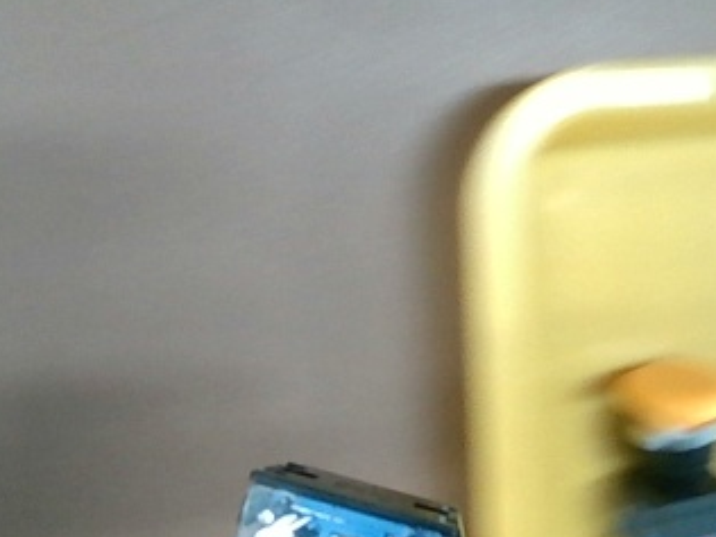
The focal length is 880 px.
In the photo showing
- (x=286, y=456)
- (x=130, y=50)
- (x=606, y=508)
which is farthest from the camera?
(x=606, y=508)

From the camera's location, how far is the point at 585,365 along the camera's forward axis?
0.968 feet

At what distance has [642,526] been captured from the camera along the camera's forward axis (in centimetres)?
29.0

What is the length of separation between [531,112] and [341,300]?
81 mm

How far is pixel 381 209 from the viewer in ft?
0.903

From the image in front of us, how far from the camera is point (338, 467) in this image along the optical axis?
0.286 metres

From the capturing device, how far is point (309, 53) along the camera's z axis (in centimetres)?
26.4

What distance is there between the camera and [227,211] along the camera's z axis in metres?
0.268

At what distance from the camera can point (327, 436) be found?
0.284m

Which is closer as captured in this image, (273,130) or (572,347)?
(273,130)

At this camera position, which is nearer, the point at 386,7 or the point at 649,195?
the point at 386,7

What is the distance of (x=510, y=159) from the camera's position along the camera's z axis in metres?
0.249

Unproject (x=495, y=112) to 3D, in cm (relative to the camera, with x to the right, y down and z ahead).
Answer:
(4.3, -4.8, 27.6)

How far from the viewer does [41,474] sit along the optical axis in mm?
269

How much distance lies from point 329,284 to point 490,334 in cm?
5.3

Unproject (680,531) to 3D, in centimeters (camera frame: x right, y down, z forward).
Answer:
(10.7, 8.7, 28.0)

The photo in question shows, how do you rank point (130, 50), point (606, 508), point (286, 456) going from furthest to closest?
1. point (606, 508)
2. point (286, 456)
3. point (130, 50)

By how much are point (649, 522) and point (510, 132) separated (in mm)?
141

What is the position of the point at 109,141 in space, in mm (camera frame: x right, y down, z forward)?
(-71, -36, 259)

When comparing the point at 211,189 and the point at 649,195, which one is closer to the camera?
the point at 211,189

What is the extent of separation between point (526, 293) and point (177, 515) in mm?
132

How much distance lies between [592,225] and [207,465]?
147 mm

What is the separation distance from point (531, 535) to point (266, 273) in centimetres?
11.8
